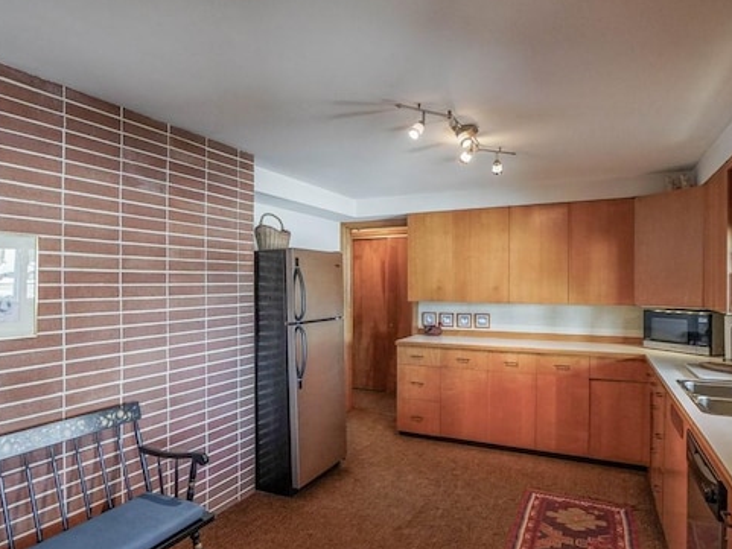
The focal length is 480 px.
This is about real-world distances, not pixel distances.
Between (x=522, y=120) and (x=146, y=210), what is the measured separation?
206 cm

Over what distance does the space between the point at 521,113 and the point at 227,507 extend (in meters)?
2.90

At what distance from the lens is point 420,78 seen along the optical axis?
2069 mm

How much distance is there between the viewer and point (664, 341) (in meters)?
3.88

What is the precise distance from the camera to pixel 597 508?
3.15 metres

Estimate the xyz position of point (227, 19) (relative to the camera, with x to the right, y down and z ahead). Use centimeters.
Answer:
(-46, -84, 156)

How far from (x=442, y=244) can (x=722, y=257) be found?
2.21 meters

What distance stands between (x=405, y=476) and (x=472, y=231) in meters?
2.26

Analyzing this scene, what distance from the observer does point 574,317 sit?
15.0 ft

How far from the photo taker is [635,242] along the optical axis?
3.95m

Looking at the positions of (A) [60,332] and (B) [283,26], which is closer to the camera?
(B) [283,26]

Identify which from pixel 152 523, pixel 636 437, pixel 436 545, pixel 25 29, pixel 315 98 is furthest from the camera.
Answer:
pixel 636 437

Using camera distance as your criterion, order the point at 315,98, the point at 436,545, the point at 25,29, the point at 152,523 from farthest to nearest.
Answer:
1. the point at 436,545
2. the point at 315,98
3. the point at 152,523
4. the point at 25,29

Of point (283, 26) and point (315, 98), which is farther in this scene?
point (315, 98)

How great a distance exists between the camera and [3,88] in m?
1.83

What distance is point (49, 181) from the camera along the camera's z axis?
2002 mm

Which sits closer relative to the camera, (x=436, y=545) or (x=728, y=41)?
(x=728, y=41)

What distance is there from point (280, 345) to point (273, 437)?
64 centimetres

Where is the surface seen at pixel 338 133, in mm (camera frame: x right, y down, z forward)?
(-166, -813, 2785)

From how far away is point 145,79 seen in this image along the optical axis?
2032 millimetres

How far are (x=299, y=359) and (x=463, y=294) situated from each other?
2.02m

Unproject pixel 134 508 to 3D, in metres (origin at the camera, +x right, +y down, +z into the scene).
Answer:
(-1.02, 1.03, 2.02)

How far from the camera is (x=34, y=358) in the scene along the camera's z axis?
1.90 metres
